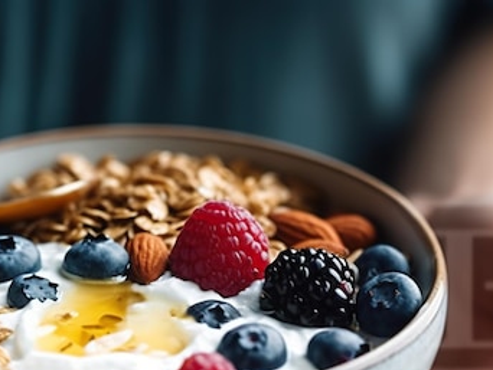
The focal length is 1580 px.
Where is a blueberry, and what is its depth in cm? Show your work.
Pixel: (254, 347)
Opposite edges: (219, 343), (287, 352)
Size in pixels = √((287 - 219)² + (352 - 343)²) = 69 px
Real size ≈ 1.6 cm
Depth = focal length · real size / size in pixels = 1580 · 1.6 / 69 = 36.6 cm
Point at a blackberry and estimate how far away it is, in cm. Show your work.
Pixel: (309, 288)
Opposite edges: (264, 280), (353, 297)
Size in pixels = √((353 - 264)² + (297 - 280)²) = 91 px
Real size ≈ 2.2 cm
Depth = focal length · real size / size in pixels = 1580 · 2.2 / 91 = 38.2 cm
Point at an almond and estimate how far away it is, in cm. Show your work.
Pixel: (301, 226)
Opposite edges: (270, 218), (338, 233)
Size in pixels = √((338 - 270)² + (233 - 218)²) = 70 px
Real size ≈ 1.9 cm
Depth = focal length · real size / size in pixels = 1580 · 1.9 / 70 = 42.9 cm
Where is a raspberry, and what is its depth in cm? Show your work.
Pixel: (221, 248)
Opposite edges: (170, 252), (268, 246)
Size in pixels = √((268 - 170)² + (252 - 246)²) = 98 px
Real size ≈ 2.5 cm
Depth = focal length · real size / size in pixels = 1580 · 2.5 / 98 = 40.3 cm
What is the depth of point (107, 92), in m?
0.554
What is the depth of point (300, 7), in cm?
54.1
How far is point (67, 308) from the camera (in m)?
0.396
